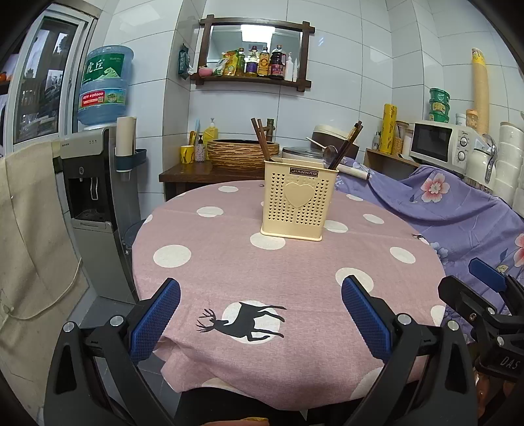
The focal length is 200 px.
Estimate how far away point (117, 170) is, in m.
0.685
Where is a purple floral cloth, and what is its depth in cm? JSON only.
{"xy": [430, 206], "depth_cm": 65.7}
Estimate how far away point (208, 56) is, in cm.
100.0
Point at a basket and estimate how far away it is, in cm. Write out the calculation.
Position in the image: (299, 188)
Endpoints: (264, 195), (329, 203)
Apparent size = sqrt((329 - 264)**2 + (203 - 195)**2) = 65 px
Actual size ~ 13.0 cm
Depth = focal length * actual size / apparent size = 200 * 13.0 / 65 = 40.0 cm
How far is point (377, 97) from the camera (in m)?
1.140
